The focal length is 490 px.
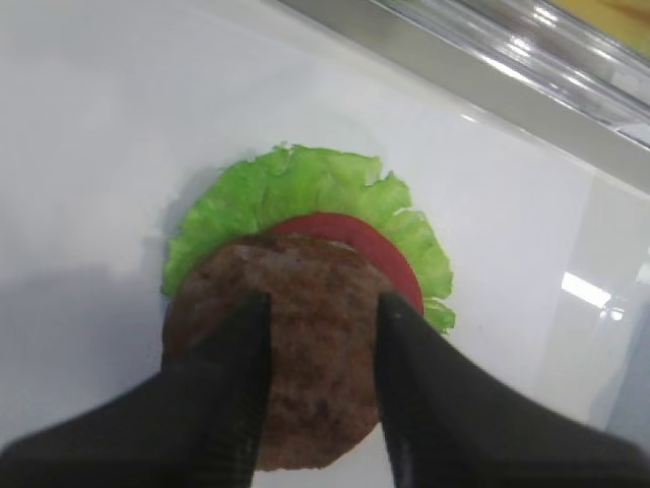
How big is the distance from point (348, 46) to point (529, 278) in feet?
0.449

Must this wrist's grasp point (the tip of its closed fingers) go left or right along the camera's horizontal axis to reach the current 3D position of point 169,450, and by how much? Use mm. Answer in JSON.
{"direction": "left", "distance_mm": 17}

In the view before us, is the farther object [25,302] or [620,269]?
[620,269]

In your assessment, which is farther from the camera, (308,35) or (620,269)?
(620,269)

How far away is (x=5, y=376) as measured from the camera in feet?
0.626

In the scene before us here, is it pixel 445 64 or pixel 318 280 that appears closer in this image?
pixel 318 280

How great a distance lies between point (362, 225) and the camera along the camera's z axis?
0.623 feet

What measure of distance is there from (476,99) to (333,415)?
159 mm

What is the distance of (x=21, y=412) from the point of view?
0.192 m

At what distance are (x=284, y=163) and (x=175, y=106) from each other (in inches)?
2.22

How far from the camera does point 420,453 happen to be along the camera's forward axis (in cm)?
7.7

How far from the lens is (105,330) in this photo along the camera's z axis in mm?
198

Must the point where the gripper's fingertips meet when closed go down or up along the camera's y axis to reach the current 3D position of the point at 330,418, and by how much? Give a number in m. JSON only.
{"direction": "down", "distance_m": 0.027}

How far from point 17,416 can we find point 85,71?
0.136 m

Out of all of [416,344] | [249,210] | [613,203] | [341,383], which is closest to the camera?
[416,344]

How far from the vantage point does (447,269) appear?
0.206 metres

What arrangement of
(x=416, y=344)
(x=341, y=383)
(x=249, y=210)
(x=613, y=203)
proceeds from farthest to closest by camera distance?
(x=613, y=203), (x=249, y=210), (x=341, y=383), (x=416, y=344)

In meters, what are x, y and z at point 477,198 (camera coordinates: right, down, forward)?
(0.070, -0.014, 0.233)

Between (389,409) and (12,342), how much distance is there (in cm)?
16.0

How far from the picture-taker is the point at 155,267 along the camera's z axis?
7.89 inches

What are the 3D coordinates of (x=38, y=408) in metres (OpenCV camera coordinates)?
(-0.112, 0.069, 0.193)

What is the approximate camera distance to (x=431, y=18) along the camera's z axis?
0.198 metres

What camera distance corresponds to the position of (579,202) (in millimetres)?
242

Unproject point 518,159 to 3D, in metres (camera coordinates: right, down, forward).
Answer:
(0.091, -0.033, 0.237)

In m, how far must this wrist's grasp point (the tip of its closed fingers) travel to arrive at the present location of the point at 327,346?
0.019

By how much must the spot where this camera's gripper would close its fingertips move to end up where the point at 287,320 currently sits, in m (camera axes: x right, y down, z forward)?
(-0.011, 0.001, 0.018)

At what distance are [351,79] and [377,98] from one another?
0.014m
